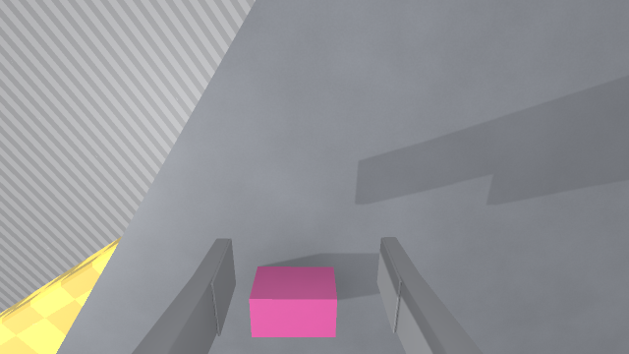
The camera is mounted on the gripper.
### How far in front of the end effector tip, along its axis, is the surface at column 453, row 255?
4.2 centimeters

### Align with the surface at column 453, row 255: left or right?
Right

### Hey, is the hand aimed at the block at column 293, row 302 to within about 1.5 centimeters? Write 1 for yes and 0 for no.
0

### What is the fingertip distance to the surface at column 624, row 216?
18.1 centimeters

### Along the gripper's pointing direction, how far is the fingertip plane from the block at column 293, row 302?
1.6 centimeters

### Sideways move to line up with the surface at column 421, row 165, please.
5.9 centimeters to the right

